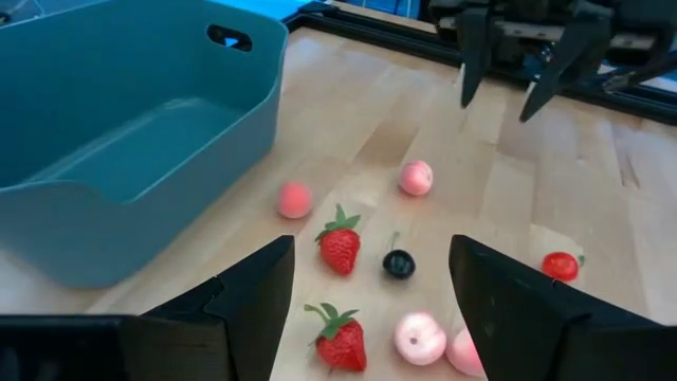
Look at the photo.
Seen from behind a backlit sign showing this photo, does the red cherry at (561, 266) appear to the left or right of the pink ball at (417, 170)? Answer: left
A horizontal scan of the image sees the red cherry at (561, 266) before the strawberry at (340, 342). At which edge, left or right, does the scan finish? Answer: left
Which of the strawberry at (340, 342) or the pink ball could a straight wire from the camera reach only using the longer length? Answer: the pink ball
